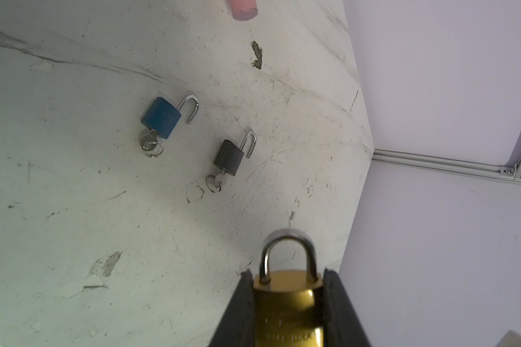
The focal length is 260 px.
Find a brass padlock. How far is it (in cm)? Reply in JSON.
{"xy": [288, 292], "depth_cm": 7.9}
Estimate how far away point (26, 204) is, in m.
0.158
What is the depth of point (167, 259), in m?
0.245
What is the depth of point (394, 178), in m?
0.837
